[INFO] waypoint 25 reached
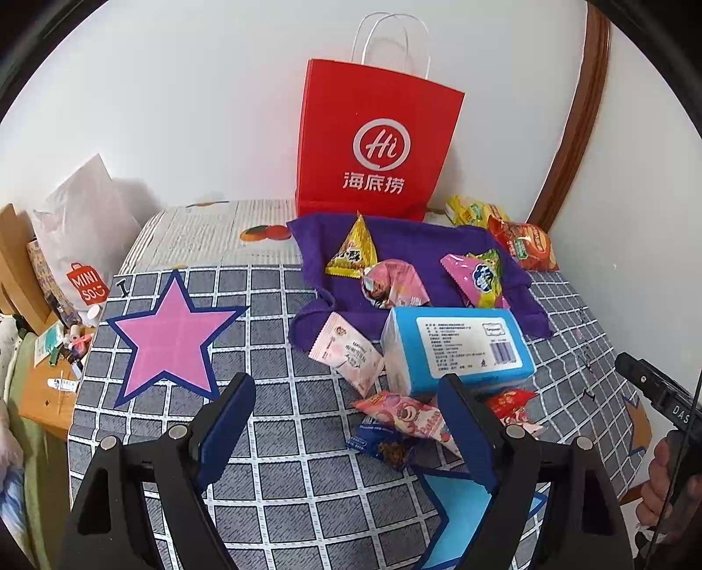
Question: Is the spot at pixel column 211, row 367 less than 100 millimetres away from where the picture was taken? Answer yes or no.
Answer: No

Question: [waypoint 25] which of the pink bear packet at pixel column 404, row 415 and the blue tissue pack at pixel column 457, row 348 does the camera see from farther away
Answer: The blue tissue pack

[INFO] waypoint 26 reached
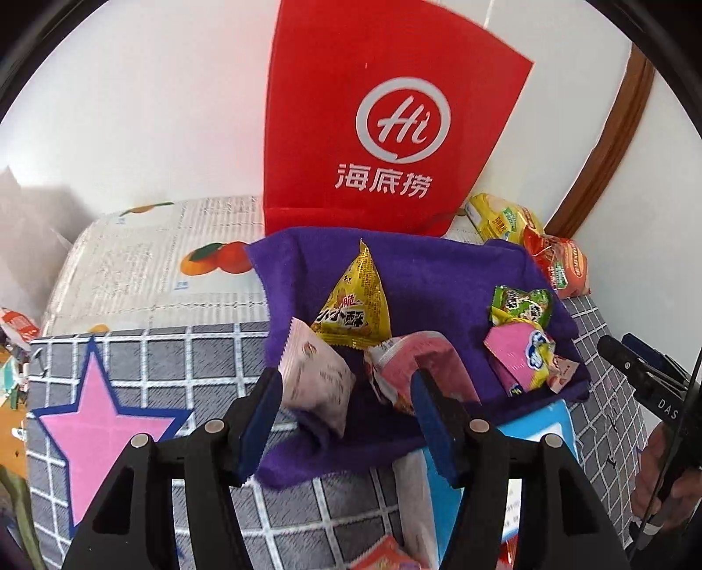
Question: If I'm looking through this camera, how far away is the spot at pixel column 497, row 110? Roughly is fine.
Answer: 173 millimetres

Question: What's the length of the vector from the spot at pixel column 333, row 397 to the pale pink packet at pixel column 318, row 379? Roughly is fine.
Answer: 16 millimetres

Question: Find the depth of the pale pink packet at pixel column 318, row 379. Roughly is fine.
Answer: 154 millimetres

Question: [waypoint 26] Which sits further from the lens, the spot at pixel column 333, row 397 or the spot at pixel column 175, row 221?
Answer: The spot at pixel column 175, row 221

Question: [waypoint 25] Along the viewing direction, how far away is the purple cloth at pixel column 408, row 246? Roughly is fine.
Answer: 423 millimetres

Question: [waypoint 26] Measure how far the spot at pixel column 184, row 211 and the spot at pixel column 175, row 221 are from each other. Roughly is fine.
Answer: 21 millimetres

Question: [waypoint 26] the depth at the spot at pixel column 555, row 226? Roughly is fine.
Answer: 527 millimetres

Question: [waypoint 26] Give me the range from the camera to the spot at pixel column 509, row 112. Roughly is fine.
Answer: 175 millimetres

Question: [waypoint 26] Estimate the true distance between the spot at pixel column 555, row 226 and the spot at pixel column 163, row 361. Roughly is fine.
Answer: 814 millimetres

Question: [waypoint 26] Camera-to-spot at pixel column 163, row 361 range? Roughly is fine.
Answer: 178 millimetres

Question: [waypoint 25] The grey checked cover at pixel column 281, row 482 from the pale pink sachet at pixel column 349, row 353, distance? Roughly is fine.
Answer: 131 millimetres

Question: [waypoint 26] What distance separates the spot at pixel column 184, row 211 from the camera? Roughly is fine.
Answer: 287 millimetres

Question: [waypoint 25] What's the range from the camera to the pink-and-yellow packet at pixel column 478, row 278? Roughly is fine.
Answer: 309 millimetres

